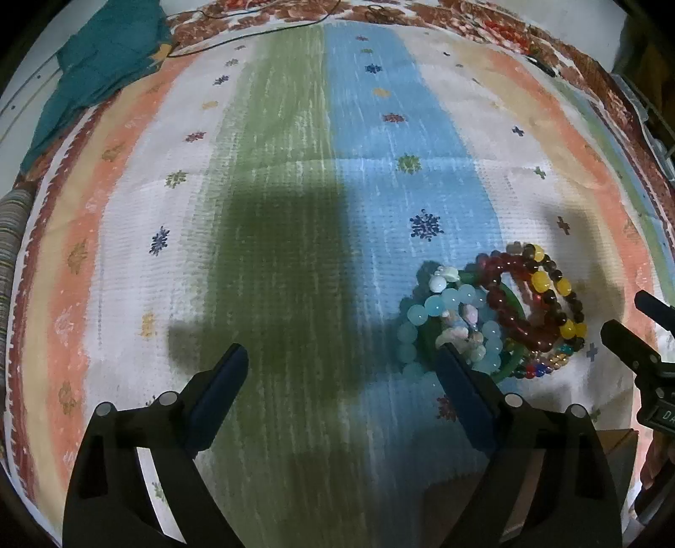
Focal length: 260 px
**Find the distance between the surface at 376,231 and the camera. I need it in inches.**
The depth is 6.5 inches.

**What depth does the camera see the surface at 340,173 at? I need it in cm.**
Estimated at 18.0 centimetres.

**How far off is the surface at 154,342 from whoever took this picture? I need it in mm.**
That's 130 millimetres.

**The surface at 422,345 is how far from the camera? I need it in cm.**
Approximately 14.1 centimetres.

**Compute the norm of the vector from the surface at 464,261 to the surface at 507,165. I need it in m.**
Just about 0.119 metres.

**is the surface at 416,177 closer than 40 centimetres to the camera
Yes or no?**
Yes

